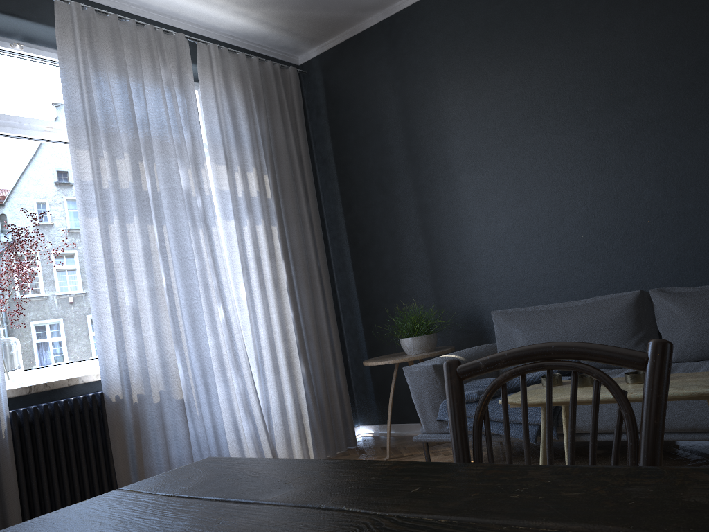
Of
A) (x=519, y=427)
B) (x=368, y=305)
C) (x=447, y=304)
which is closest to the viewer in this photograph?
(x=519, y=427)

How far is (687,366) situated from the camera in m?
2.85

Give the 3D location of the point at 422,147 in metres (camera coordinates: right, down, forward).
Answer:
(0.46, -0.89, 4.23)

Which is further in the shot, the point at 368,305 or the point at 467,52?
the point at 368,305

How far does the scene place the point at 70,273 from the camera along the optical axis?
3395 mm

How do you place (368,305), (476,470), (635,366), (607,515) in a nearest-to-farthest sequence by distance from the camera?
(607,515) → (476,470) → (635,366) → (368,305)

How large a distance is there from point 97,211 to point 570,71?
2.75 m

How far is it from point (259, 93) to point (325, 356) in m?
1.86

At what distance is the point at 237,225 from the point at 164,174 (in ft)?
1.81

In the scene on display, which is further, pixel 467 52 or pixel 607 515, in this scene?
pixel 467 52

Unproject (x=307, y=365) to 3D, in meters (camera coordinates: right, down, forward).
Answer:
(-0.31, 0.59, 4.07)

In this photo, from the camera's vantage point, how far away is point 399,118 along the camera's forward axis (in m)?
4.33

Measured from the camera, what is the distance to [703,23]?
10.3ft

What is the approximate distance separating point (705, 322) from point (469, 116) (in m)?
1.91

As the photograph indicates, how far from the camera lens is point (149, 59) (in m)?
3.57

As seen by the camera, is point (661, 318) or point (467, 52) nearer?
point (661, 318)

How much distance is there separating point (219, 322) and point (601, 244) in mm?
2235

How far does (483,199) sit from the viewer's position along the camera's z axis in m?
3.96

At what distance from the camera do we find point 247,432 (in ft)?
11.9

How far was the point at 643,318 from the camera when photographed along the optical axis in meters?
3.12

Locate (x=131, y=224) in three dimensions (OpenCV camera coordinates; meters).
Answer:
(-1.18, -0.27, 3.26)

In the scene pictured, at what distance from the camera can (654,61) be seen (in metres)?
3.30

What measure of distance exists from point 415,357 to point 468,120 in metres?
1.58
